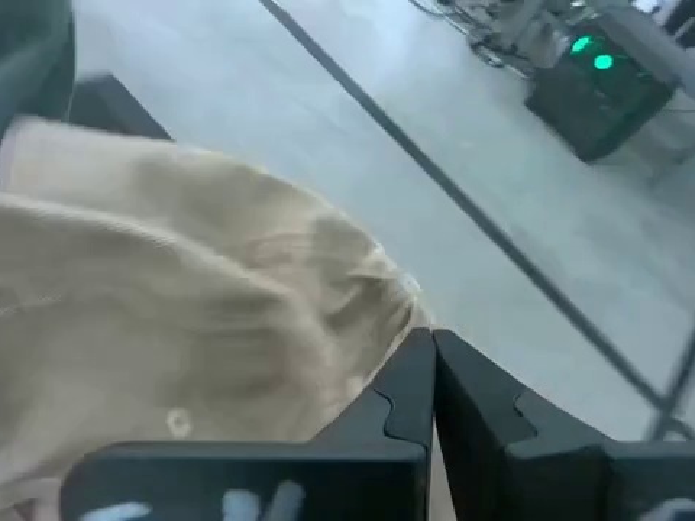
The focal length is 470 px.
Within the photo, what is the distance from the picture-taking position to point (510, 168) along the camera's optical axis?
1992 millimetres

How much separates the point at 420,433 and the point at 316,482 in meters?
0.027

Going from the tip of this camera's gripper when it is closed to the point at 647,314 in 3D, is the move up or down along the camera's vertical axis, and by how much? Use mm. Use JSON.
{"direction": "down", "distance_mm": 200}

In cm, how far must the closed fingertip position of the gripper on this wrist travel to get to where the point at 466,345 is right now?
1.6

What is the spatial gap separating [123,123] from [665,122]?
2467 mm

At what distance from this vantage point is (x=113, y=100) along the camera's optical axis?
0.834 m

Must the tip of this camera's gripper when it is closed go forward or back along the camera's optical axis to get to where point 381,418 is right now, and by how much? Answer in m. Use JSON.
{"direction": "back", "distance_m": 0.044}

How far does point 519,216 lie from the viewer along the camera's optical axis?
6.037 ft

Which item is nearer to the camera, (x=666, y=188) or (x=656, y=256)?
(x=656, y=256)

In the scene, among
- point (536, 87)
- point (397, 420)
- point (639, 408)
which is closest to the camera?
point (397, 420)

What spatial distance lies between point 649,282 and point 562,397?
0.838 meters

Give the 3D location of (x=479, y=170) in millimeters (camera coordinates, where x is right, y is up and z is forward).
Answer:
(554, 376, 1918)

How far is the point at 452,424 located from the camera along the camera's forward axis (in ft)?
0.273

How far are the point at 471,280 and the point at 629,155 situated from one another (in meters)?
1.490

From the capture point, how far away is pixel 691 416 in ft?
5.166

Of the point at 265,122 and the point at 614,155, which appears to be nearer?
the point at 265,122

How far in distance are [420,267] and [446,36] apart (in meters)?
1.541

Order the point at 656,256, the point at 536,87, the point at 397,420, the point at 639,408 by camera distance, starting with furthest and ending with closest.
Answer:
the point at 536,87
the point at 656,256
the point at 639,408
the point at 397,420

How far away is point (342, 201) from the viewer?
5.112 ft

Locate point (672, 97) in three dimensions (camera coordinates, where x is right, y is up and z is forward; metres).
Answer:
(1.368, 0.687, 1.857)

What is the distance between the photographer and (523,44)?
2.544 metres

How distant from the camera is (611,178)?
225.2 centimetres

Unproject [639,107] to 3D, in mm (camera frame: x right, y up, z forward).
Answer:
(1250, 655, 1904)

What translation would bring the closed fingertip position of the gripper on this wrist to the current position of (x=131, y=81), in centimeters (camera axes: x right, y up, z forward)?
(-69.3, 57.9, 142.0)

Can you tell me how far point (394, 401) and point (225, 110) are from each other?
1667mm

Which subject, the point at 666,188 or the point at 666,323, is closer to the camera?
the point at 666,323

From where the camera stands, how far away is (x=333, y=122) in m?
1.766
